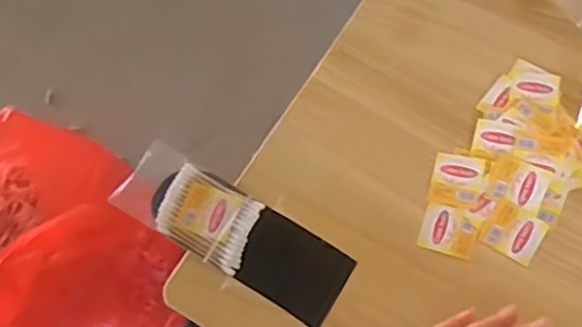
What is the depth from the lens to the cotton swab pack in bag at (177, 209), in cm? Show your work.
Opposite edges: (115, 190), (239, 268)
Actual size across the line of sight ≈ 11.7 cm
Apparent size = √((239 − 115)² + (268 − 190)²) = 146 px
Focal length ≈ 680 px
Depth = focal length × actual size ÷ apparent size = 680 × 11.7 ÷ 146 = 54.5 cm
